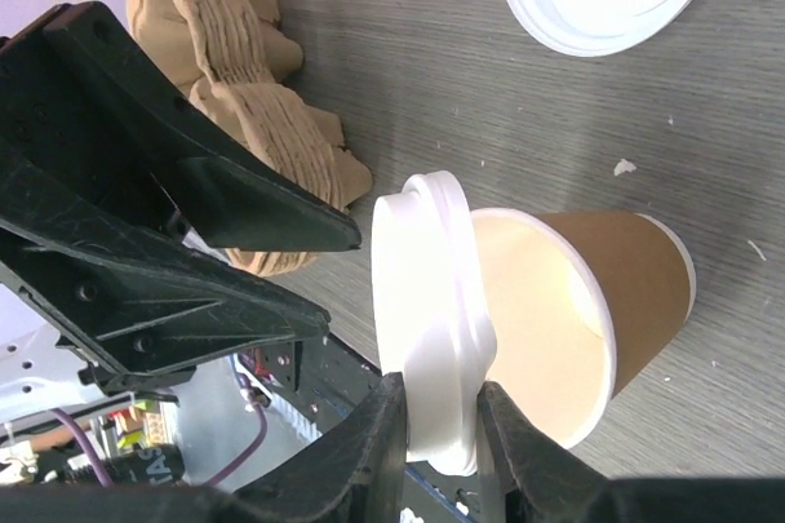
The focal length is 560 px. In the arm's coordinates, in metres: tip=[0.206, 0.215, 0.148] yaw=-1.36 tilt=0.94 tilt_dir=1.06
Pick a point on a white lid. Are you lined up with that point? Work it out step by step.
White lid: at (434, 329)
Going straight down, the gripper lands at: (672, 292)
Offset right in the picture ≈ 0.012 m, after correcting for the viewing angle (in raw pixels, the point is left of the landing spot)
Offset up in the picture ≈ 0.022 m, after correcting for the viewing angle (in raw pixels, the point is below the landing spot)
Picture right, in the arm's axes = (cos(yaw), sin(yaw)) = (cos(-1.36), sin(-1.36)) = (0.209, -0.978)
Picture up, in the arm's axes = (-sin(yaw), cos(yaw)) = (0.978, 0.209)
Move = offset right × picture right + offset up × picture up = 0.012 × (0.209, -0.978) + 0.022 × (0.978, 0.209) = (0.024, -0.007) m
Goal = tip + move = (0.206, 0.215) + (0.024, -0.007) = (0.230, 0.208) m
Length of the move = √(0.024² + (-0.007)²) = 0.025 m
Lined up (within 0.02 m)? 0.025 ≥ 0.02, so no
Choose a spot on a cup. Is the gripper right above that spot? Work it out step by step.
Cup: at (586, 261)
Going straight down, the gripper lands at: (672, 292)
Offset right in the picture ≈ 0.017 m, after correcting for the viewing angle (in raw pixels, the point is left of the landing spot)
Offset up in the picture ≈ 0.030 m
Picture right, in the arm's axes = (cos(yaw), sin(yaw)) = (cos(-1.36), sin(-1.36)) = (0.209, -0.978)
Picture up, in the arm's axes = (-sin(yaw), cos(yaw)) = (0.978, 0.209)
Move = offset right × picture right + offset up × picture up = 0.017 × (0.209, -0.978) + 0.030 × (0.978, 0.209) = (0.033, -0.010) m
Goal = tip + move = (0.206, 0.215) + (0.033, -0.010) = (0.239, 0.205) m
Length of the move = √(0.033² + (-0.010)²) = 0.034 m
Lined up (within 0.02 m)? 0.034 ≥ 0.02, so no
